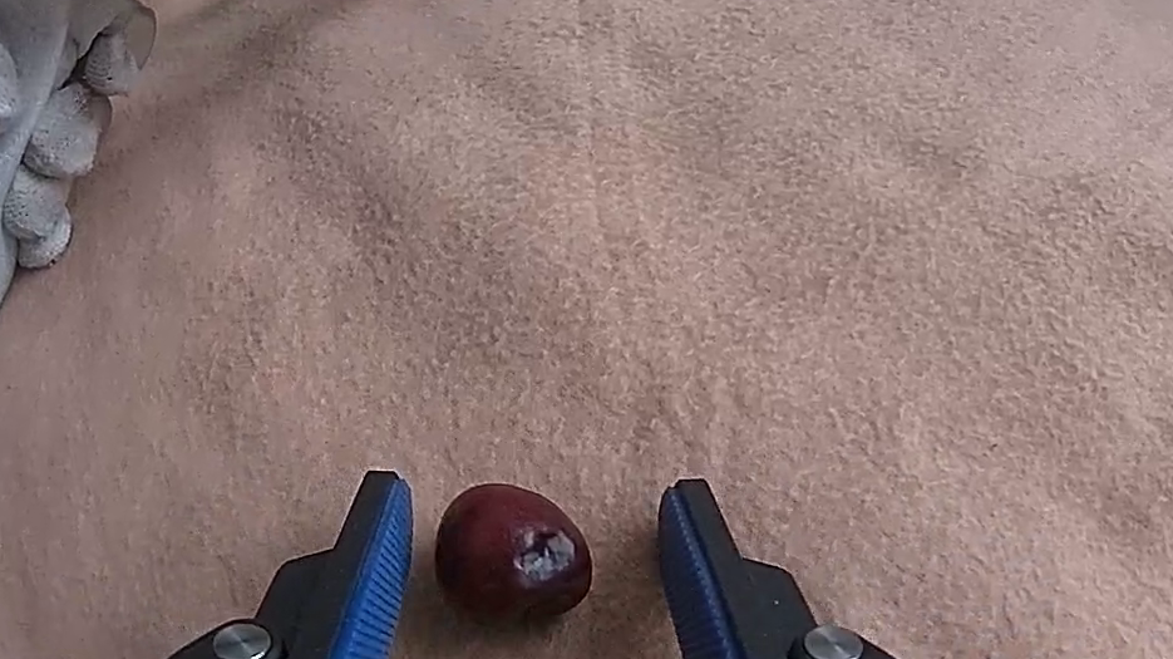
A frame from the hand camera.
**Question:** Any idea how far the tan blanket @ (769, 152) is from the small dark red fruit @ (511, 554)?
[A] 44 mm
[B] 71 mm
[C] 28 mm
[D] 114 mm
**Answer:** [D]

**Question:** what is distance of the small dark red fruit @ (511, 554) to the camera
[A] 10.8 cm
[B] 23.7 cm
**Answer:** [A]

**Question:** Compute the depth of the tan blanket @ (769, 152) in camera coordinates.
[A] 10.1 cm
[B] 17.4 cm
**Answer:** [B]

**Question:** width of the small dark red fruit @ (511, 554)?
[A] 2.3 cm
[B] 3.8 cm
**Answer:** [A]

